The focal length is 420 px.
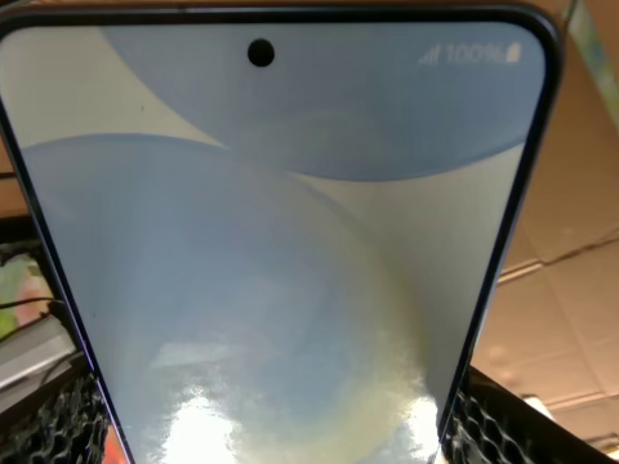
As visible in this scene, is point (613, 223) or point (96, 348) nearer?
point (96, 348)

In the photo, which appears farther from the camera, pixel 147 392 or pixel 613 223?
pixel 613 223

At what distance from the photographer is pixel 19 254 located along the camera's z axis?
1.433ft

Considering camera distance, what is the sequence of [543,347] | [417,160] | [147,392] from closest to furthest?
[417,160]
[147,392]
[543,347]

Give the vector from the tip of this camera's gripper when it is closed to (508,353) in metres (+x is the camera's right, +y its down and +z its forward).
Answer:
(0.444, 0.235, 0.850)

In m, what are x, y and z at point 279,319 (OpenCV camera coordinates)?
(-0.005, 0.015, 0.073)

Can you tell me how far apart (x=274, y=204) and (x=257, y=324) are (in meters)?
0.02

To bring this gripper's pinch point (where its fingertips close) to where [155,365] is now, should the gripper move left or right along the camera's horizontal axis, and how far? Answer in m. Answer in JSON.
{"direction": "left", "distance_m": 0.023}

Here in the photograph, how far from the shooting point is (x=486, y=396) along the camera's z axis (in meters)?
0.08

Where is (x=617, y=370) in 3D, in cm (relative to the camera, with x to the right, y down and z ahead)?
(63.6, 28.8, 89.9)

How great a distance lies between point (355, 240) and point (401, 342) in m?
0.02

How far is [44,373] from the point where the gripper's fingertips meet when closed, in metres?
0.55

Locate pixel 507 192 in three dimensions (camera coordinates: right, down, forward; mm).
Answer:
(29, -6, 64)

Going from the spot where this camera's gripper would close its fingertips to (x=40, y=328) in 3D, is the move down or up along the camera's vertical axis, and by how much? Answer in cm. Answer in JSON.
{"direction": "down", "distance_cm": 8.1}

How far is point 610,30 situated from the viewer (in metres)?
0.72

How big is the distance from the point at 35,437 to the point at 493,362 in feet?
3.39

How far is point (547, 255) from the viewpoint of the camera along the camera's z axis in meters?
0.90

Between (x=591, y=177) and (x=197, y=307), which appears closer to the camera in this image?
(x=197, y=307)

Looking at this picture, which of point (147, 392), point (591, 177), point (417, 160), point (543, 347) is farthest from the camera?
point (543, 347)

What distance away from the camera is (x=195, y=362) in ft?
0.26

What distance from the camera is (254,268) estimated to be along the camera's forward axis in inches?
2.69

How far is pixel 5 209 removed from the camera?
1.285ft

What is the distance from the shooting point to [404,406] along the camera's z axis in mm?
86

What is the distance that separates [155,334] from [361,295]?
1.49 inches

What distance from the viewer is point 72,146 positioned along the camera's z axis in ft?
0.19
